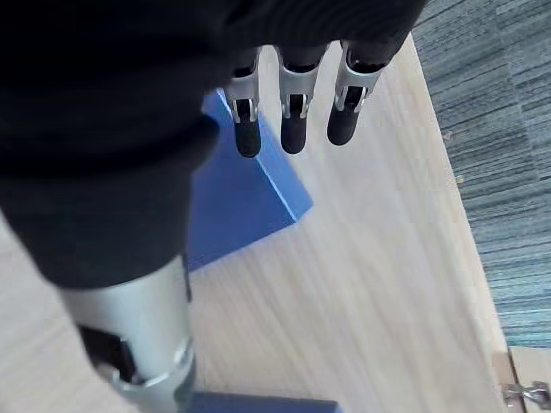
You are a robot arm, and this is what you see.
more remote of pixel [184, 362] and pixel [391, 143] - pixel [391, 143]
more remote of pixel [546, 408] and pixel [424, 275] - pixel [546, 408]
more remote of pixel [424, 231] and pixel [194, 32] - pixel [424, 231]
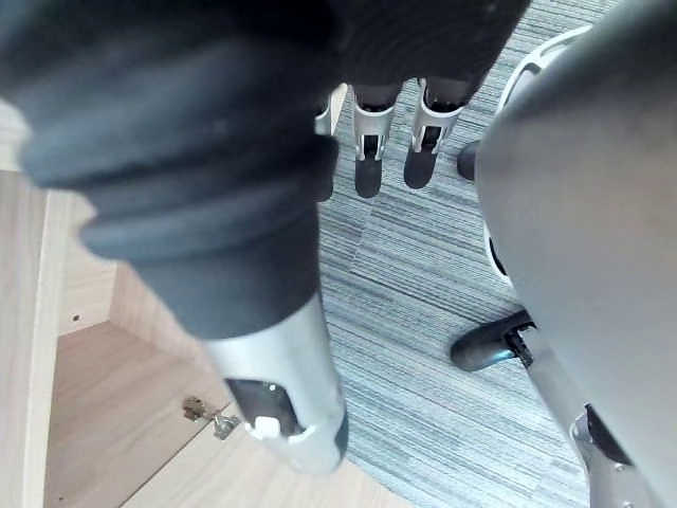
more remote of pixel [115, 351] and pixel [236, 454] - pixel [115, 351]
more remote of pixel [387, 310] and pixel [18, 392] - pixel [387, 310]
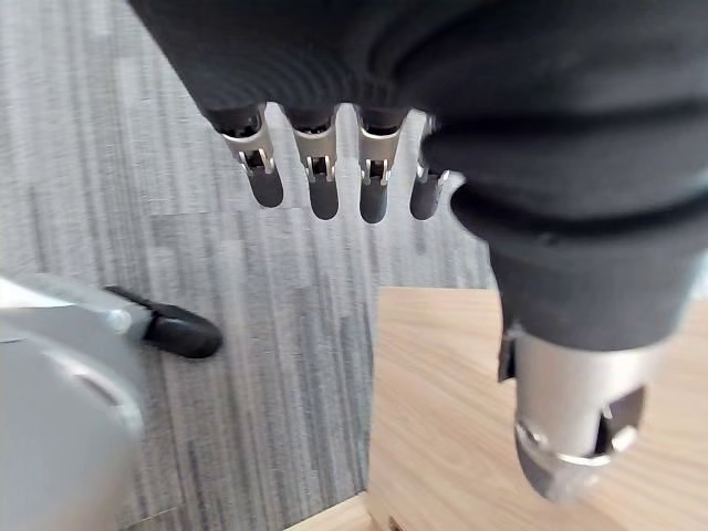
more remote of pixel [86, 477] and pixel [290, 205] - pixel [290, 205]
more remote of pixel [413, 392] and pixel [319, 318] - pixel [319, 318]
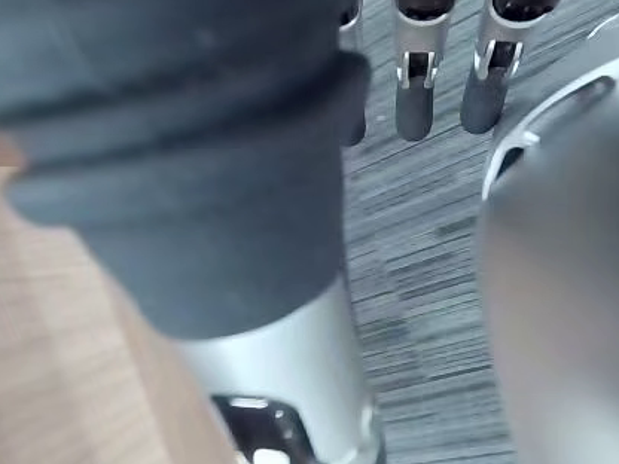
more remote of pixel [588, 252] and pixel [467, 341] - pixel [467, 341]
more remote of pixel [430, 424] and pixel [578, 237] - pixel [430, 424]
